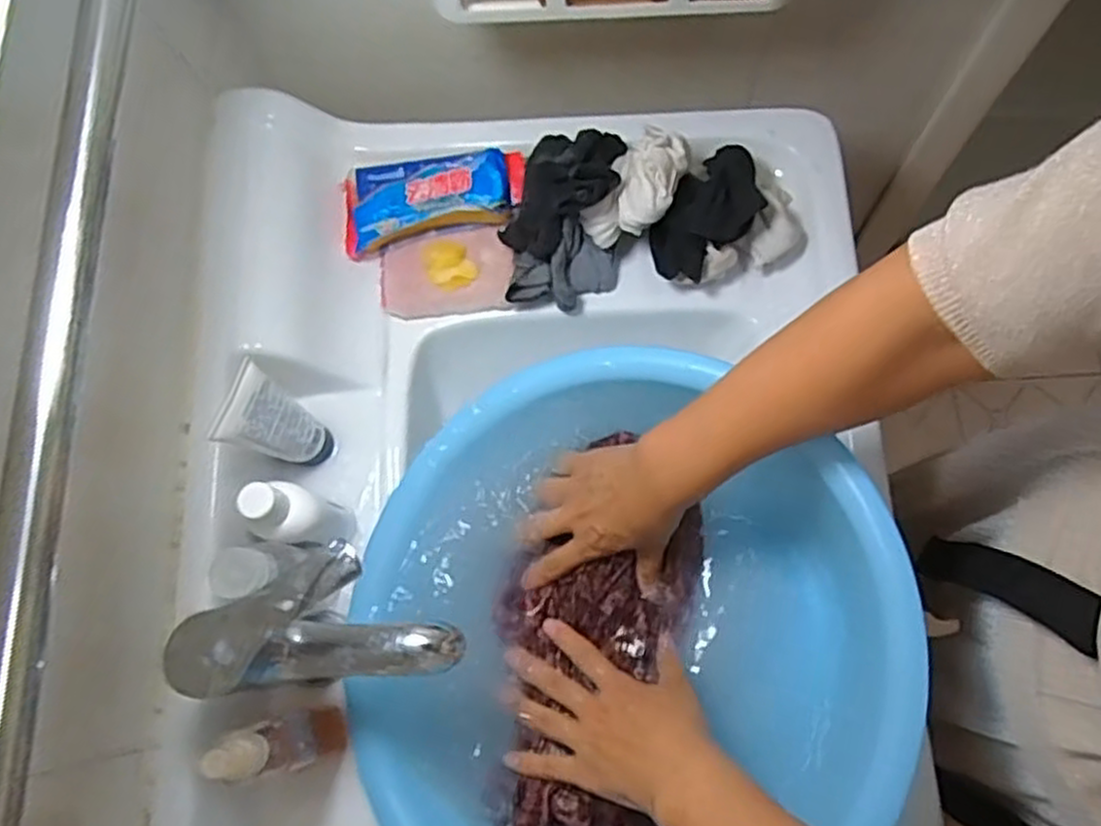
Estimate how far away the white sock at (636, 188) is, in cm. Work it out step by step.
Endpoints: (676, 134), (602, 249)
Real size: about 10.5 cm
Size in the image = sqrt((676 - 602)^2 + (249 - 134)^2) = 137 px
Focal length: about 760 px
Depth = focal length * real size / size in the image = 760 * 10.5 / 137 = 58.2 cm
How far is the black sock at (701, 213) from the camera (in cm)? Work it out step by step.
Endpoints: (755, 164), (655, 267)
Real size: about 11.2 cm
Size in the image = sqrt((755 - 655)^2 + (267 - 164)^2) = 144 px
Depth = focal length * real size / size in the image = 760 * 11.2 / 144 = 59.1 cm
